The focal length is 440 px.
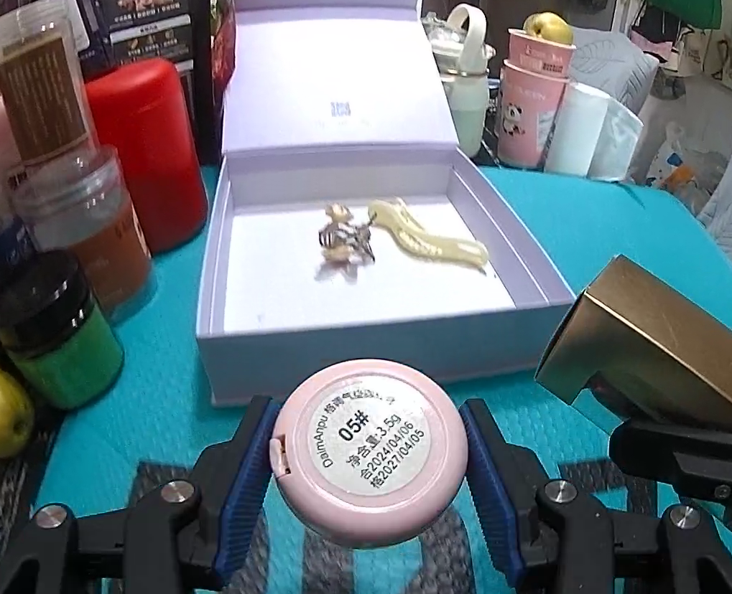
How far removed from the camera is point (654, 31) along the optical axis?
1.38 metres

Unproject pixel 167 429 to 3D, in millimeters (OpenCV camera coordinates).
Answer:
(-114, 76, 228)

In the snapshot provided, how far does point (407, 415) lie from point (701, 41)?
7.924 ft

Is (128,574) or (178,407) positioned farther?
(178,407)

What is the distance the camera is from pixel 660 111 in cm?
170.7

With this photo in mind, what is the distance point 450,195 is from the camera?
0.43 meters

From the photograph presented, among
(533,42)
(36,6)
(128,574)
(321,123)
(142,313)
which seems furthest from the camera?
(533,42)

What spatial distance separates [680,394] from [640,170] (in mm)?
2360

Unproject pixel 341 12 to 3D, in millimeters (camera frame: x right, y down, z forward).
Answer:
(-28, -332, 438)

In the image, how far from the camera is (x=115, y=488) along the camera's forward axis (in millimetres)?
195

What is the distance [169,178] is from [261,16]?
0.25m

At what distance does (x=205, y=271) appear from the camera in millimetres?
250

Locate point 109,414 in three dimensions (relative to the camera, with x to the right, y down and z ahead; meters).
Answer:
(-0.156, 0.072, 0.230)

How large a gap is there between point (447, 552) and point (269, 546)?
86 mm

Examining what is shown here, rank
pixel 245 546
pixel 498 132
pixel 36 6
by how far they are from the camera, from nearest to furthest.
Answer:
pixel 245 546, pixel 36 6, pixel 498 132

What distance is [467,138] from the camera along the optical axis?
0.49 meters

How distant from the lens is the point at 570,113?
0.47m

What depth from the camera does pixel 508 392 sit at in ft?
0.87

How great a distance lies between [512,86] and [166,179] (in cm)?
40.7

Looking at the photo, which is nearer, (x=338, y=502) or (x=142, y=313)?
(x=338, y=502)

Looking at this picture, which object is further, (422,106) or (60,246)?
(422,106)

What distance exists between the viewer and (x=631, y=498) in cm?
20.5

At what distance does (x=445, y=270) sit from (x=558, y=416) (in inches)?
5.84
